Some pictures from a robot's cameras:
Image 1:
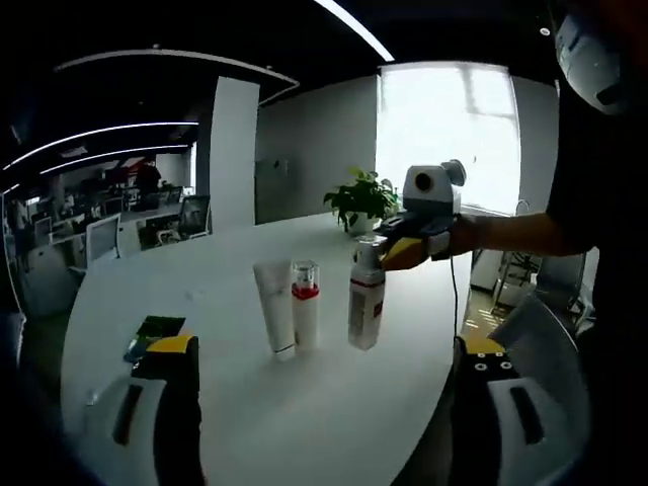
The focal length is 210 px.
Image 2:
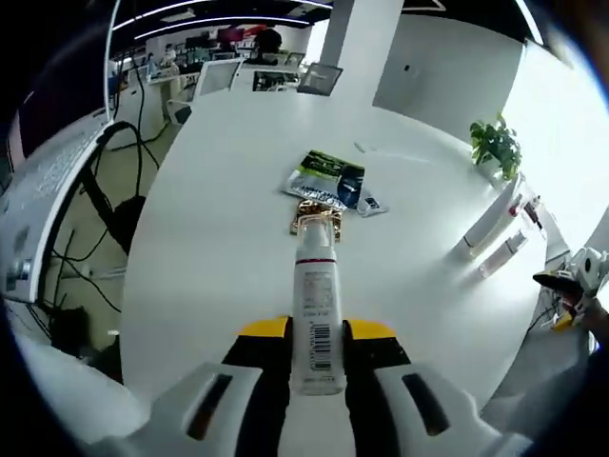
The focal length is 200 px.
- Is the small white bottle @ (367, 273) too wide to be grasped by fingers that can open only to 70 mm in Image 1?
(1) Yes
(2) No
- (2) No
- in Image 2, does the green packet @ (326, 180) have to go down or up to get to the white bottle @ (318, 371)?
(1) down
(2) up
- (1) down
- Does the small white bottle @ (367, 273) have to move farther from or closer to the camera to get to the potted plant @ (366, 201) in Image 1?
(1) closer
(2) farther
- (2) farther
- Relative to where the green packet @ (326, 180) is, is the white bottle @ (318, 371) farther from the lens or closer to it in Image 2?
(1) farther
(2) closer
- (2) closer
